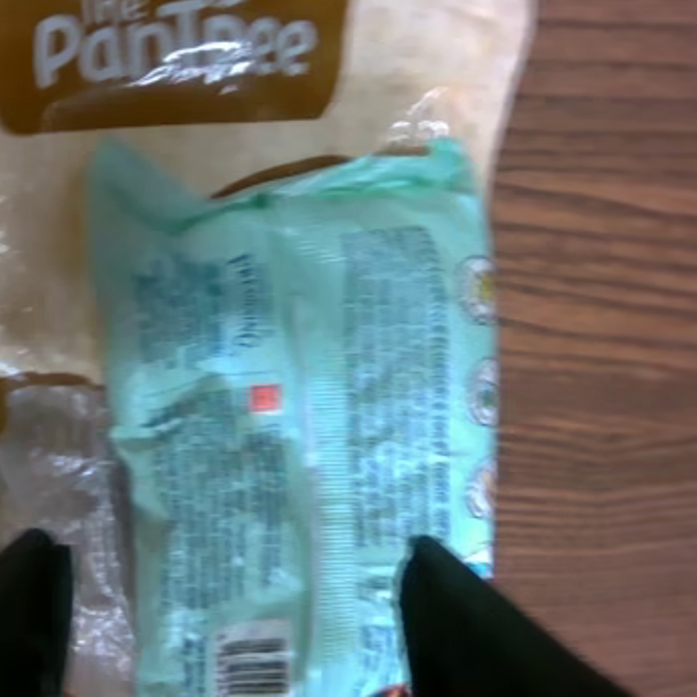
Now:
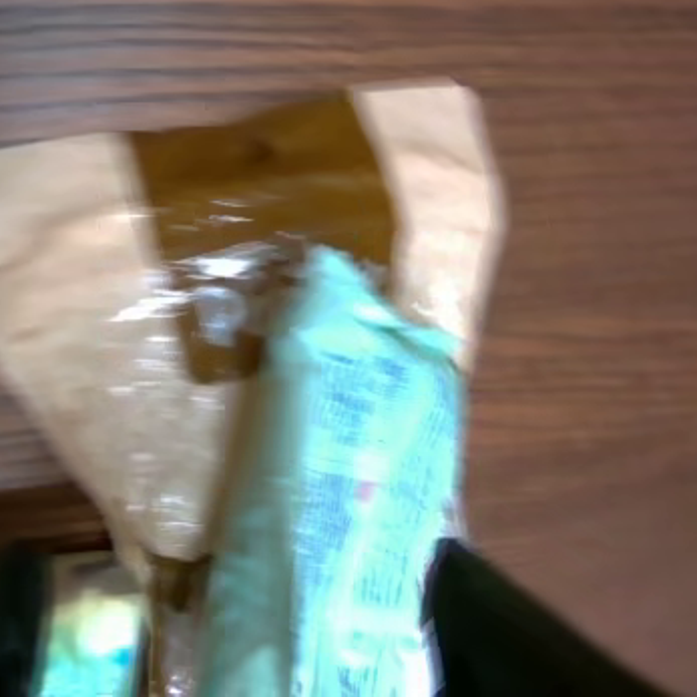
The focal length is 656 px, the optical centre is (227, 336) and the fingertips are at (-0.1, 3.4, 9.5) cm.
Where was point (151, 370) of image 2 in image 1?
out of view
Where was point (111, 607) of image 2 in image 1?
out of view
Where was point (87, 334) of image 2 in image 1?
out of view
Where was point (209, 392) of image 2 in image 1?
[21, 142]
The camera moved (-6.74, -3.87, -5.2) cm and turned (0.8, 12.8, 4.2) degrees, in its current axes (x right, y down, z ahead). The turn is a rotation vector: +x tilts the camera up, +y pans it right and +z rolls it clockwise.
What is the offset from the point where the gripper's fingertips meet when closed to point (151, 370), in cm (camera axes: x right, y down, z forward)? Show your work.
Same point in image 1: out of view, so can't triangulate
Depth ≈ 15.5 cm
Right of the camera = (x − centre x) × depth ÷ focal length = (151 − 227) × 15.5 ÷ 656 = -1.8 cm
Down from the camera = (y − centre y) × depth ÷ focal length = (370 − 336) × 15.5 ÷ 656 = 0.8 cm
Offset = (right, down, depth) − fingertips = (-1.8, 0.8, 15.5) − (-0.1, 3.4, 9.5) = (-1.7, -2.6, 6.0) cm
Is that point where the fingertips would close? no
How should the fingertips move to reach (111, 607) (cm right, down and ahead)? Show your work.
Same point in image 1: out of view, so can't triangulate
Depth ≈ 16.4 cm
Right of the camera = (x − centre x) × depth ÷ focal length = (111 − 227) × 16.4 ÷ 656 = -2.9 cm
Down from the camera = (y − centre y) × depth ÷ focal length = (607 − 336) × 16.4 ÷ 656 = 6.8 cm
Offset = (right, down, depth) − fingertips = (-2.9, 6.8, 16.4) − (-0.1, 3.4, 9.5) = (-2.8, 3.4, 6.9) cm
Is that point where the fingertips would close? no
